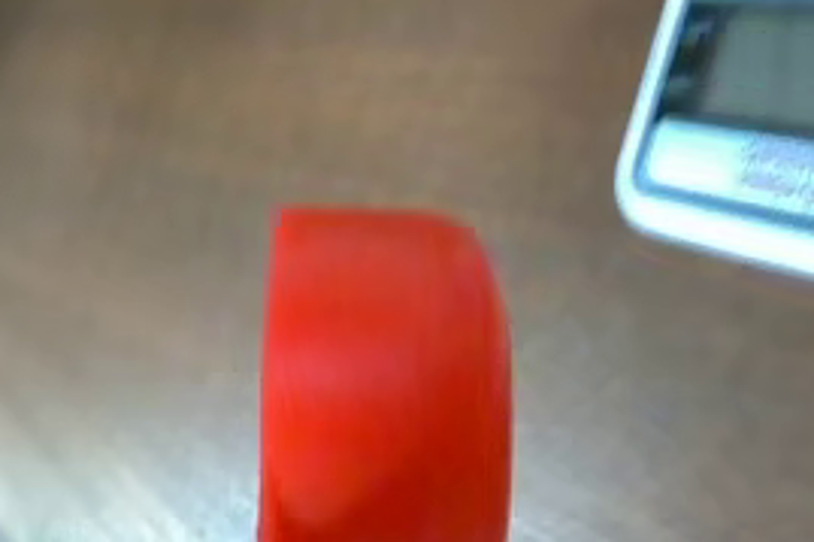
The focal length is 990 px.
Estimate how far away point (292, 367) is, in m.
0.099
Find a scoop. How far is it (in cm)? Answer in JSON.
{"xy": [385, 352], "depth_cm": 10.0}
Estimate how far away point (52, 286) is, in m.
0.496
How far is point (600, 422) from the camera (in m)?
0.216
